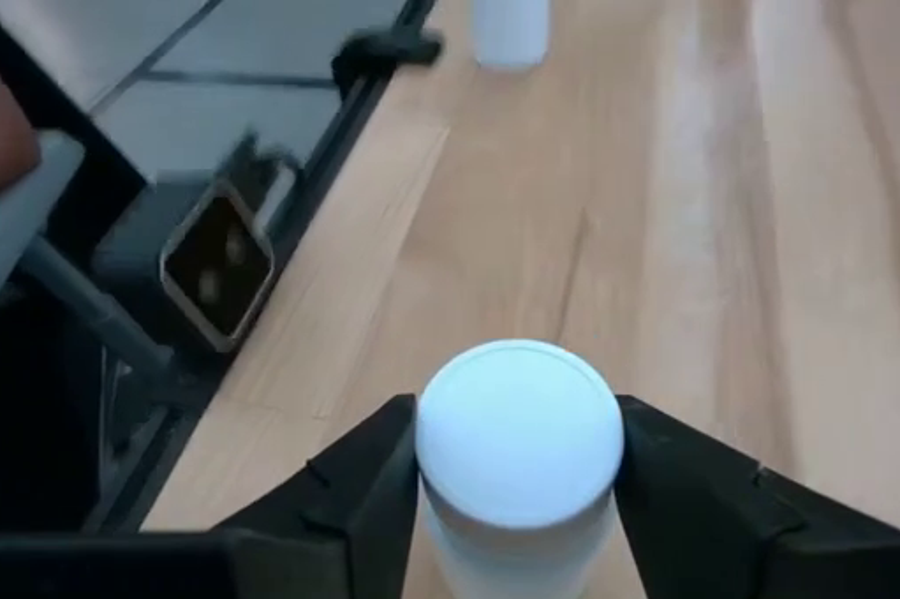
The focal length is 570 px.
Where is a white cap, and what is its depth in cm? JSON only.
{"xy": [520, 434], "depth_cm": 9.6}
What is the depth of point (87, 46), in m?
2.295
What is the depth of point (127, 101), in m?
1.975
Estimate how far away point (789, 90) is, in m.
0.264
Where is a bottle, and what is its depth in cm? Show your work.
Pixel: (501, 55)
Edge pixels: (472, 35), (548, 35)
Span in pixels = 548 - 472 = 76 px
Physical span ≈ 4.0 cm
Depth = focal length * physical span / span in pixels = 570 * 4.0 / 76 = 30.0 cm
